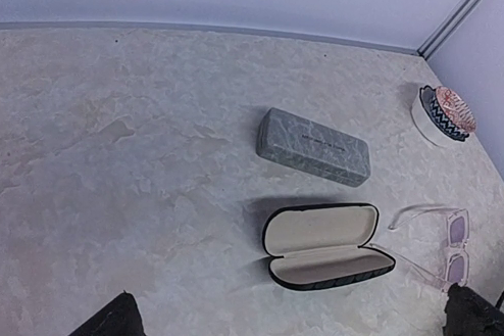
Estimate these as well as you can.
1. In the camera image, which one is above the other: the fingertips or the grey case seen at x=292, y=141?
the grey case seen at x=292, y=141
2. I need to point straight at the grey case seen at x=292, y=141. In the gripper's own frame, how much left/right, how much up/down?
right 4 mm and down 123 mm
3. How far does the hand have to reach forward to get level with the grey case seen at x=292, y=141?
353 mm
